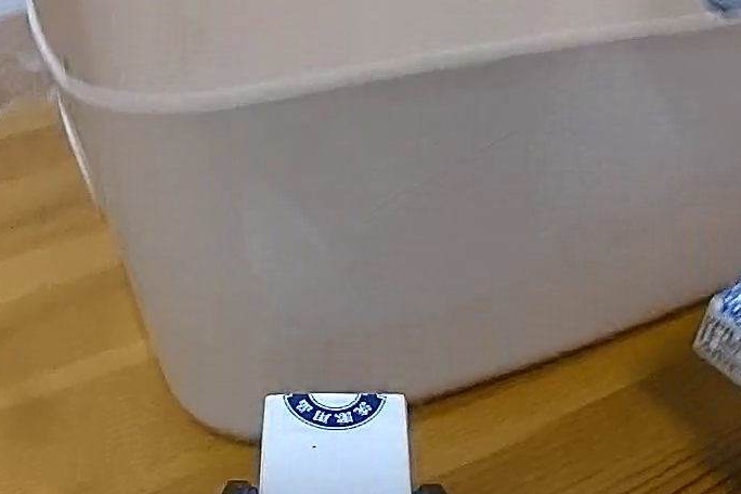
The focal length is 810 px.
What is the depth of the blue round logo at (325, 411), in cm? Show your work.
Physical size ≈ 1.8 cm
Edges: (293, 411), (377, 411)
Size in the image = 377 - 293 = 84 px
Depth = focal length * physical size / size in the image = 810 * 1.8 / 84 = 17.4 cm
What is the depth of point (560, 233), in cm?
20.1
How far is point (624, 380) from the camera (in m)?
0.24
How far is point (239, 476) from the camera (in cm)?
22.8
